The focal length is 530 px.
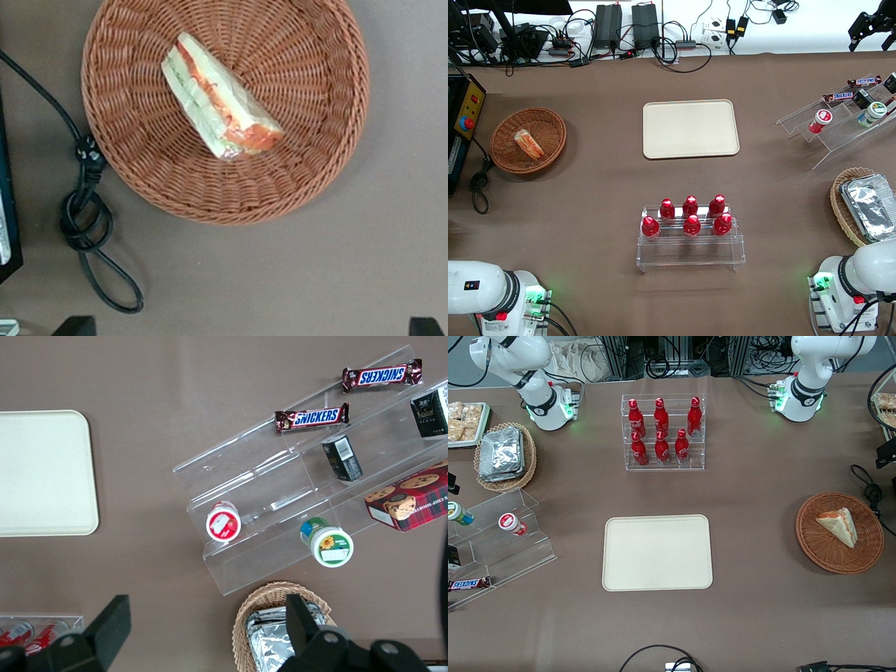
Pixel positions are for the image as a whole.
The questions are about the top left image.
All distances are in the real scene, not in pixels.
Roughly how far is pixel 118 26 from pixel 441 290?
481mm

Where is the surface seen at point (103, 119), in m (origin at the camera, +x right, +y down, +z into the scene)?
(-0.124, -0.051, 0.574)

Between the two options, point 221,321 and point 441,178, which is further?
point 221,321

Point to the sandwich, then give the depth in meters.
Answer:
(216, 98), 0.500 meters

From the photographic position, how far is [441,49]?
1.810ft

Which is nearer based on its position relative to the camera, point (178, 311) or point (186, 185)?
point (186, 185)

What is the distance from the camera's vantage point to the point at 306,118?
0.579 m

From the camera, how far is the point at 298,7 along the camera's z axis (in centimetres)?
54.6

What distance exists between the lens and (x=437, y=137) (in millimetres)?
577

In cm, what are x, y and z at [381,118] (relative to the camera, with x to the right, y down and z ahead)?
(17.8, -5.6, 58.1)

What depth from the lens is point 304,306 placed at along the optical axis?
655 mm

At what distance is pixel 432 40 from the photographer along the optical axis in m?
0.551

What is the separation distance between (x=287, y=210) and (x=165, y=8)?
0.251 m

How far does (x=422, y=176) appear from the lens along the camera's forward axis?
59.2 cm

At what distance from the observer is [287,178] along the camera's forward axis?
0.584 metres

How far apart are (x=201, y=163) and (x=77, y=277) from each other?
8.74 inches

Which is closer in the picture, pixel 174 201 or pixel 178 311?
pixel 174 201

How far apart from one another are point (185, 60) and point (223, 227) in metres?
0.209
